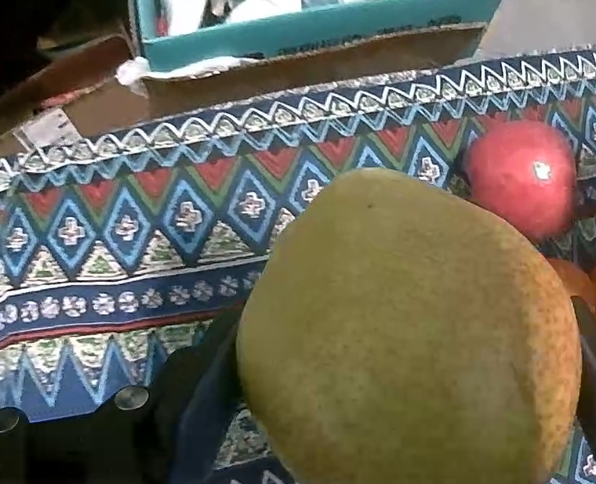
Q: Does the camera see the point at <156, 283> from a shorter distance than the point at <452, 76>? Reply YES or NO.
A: YES
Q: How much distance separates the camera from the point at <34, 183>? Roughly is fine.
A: 256 mm
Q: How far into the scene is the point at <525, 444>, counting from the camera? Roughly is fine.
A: 68 mm
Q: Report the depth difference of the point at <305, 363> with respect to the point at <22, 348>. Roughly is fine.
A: -144 mm
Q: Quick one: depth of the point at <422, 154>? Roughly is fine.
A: 278 mm
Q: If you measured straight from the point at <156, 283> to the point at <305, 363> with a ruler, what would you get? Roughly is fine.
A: 189 mm
